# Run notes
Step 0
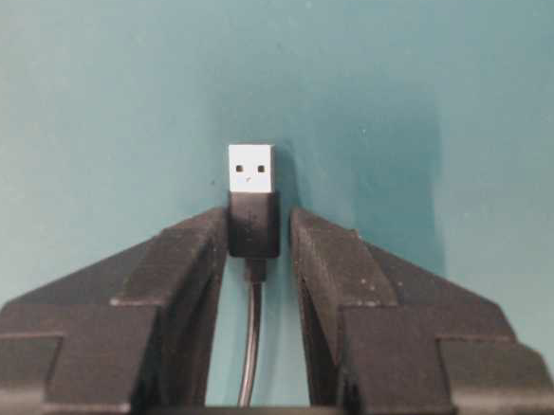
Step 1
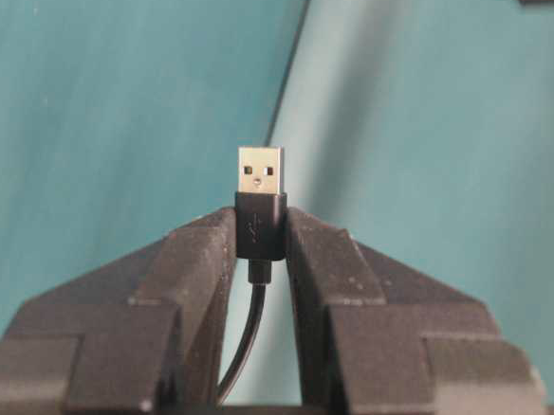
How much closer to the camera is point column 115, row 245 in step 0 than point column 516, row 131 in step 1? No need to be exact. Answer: 0.35 meters
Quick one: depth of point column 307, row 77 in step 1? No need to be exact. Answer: 0.54 meters
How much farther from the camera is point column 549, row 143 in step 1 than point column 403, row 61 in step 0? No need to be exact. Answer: 0.36 meters
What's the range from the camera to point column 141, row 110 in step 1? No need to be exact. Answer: 0.37 meters
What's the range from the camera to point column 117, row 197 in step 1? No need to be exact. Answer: 0.38 meters
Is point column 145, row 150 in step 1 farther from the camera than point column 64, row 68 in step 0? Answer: yes
